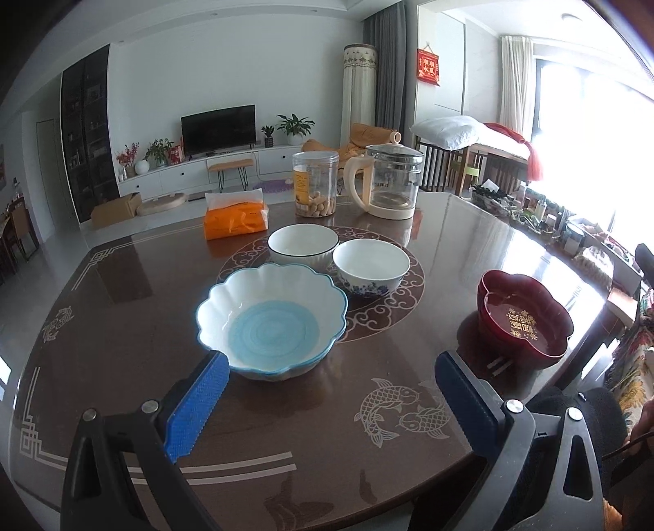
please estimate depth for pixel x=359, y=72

around 82.4 in

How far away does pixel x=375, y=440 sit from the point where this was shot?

around 8.2 in

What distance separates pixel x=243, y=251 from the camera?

around 18.9 in

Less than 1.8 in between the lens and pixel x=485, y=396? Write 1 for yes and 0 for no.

0

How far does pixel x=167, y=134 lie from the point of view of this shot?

around 81.7 in

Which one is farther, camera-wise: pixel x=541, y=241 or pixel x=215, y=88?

pixel x=215, y=88

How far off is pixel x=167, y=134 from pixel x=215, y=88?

around 29.7 in

